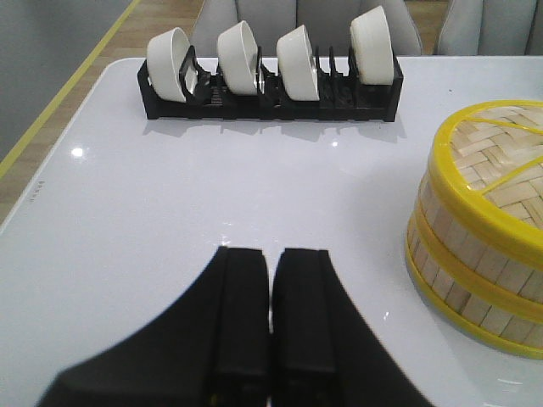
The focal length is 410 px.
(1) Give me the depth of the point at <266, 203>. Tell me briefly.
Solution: About 53.8 centimetres.
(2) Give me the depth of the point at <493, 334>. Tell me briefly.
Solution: About 38.5 centimetres.
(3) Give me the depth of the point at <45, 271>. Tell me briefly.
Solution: About 46.6 centimetres.
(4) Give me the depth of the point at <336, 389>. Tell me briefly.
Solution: About 7.0 centimetres.
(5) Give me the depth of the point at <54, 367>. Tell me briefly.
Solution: About 38.7 centimetres.
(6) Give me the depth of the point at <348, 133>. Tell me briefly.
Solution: About 65.1 centimetres.
